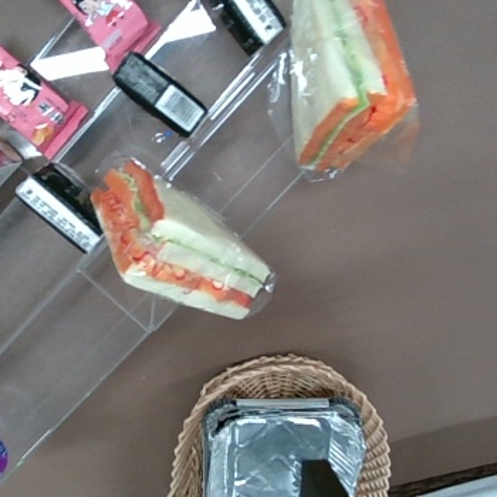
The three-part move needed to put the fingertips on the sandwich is 10.6 cm to the right, 16.1 cm up and 18.9 cm forward.
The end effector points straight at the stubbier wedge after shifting 0.5 cm to the right and 5.3 cm up.
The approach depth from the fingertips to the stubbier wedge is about 18.3 cm.
